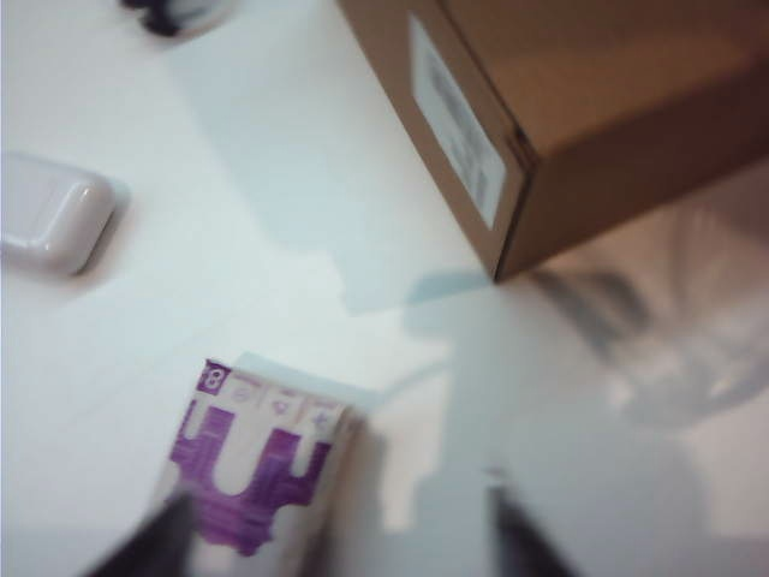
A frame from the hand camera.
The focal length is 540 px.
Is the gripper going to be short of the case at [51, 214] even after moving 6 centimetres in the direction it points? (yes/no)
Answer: yes
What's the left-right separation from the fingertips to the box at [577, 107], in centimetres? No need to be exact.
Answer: 5 centimetres right
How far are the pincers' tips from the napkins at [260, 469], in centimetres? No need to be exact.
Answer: 7 centimetres
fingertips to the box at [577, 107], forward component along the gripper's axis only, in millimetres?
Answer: 70 millimetres
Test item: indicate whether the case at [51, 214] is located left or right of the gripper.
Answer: left
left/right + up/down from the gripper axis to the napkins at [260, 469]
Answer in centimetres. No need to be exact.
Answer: 3 centimetres left, 4 centimetres down
